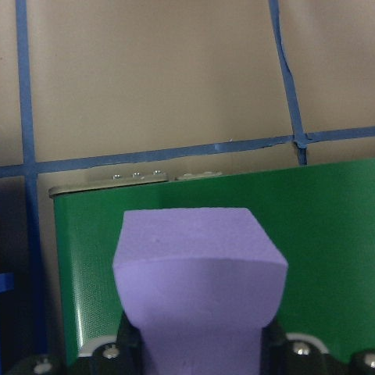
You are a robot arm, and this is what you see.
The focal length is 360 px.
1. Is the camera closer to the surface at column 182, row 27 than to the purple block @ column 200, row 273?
No
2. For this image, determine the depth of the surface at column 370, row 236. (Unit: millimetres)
252
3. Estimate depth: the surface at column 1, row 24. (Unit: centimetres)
32.3
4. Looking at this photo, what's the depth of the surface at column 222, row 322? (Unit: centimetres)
12.4
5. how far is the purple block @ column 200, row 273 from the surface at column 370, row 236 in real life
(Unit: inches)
6.9
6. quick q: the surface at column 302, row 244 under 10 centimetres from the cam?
No
